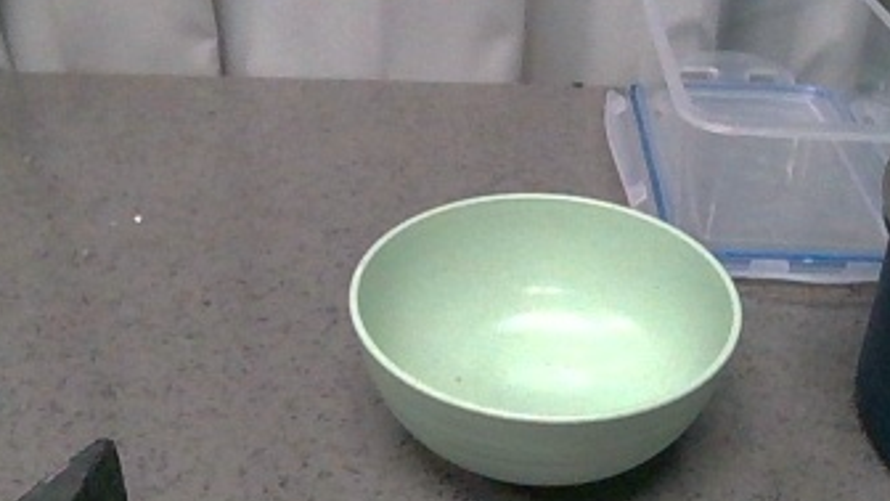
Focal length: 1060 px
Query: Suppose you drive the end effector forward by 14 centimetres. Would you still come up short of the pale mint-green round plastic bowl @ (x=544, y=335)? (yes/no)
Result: yes
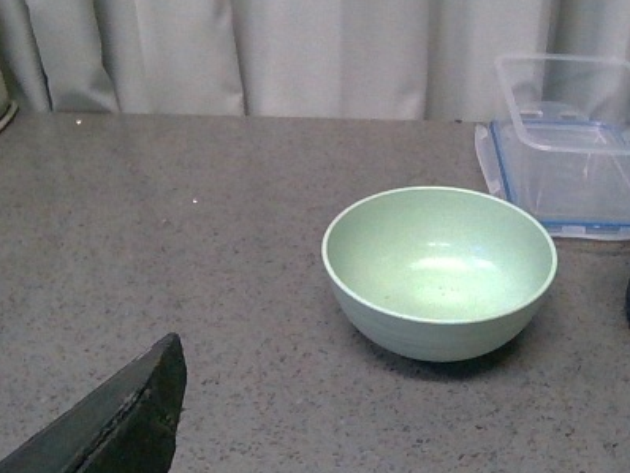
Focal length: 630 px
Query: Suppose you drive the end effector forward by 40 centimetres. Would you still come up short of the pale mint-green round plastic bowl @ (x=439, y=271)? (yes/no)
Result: no
